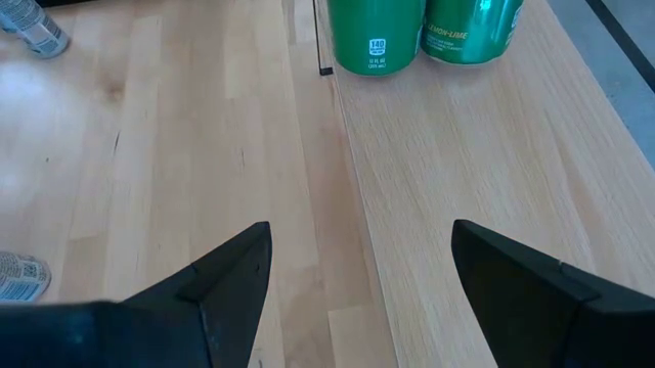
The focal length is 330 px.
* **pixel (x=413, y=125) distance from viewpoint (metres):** 0.241
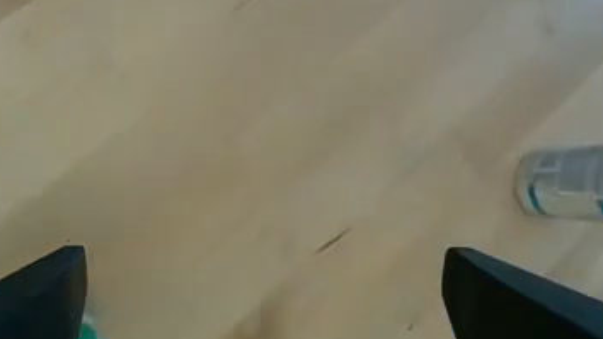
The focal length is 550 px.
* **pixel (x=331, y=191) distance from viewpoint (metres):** 0.390
